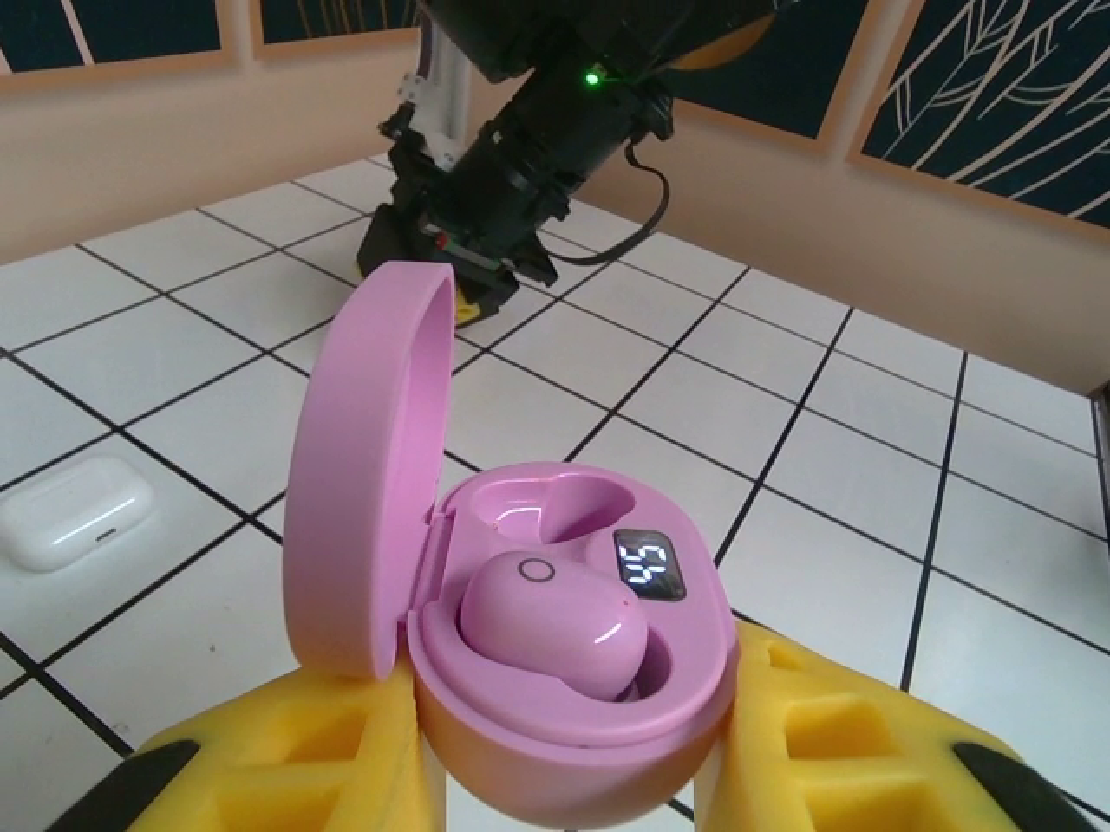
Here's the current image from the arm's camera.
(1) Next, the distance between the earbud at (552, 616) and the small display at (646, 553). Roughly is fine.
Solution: 25 mm
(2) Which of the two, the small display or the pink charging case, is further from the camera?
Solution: the small display
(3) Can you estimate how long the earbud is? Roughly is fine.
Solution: 20 mm
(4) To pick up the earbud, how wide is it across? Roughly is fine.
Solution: 13 mm
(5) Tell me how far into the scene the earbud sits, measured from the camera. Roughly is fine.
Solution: 72 mm
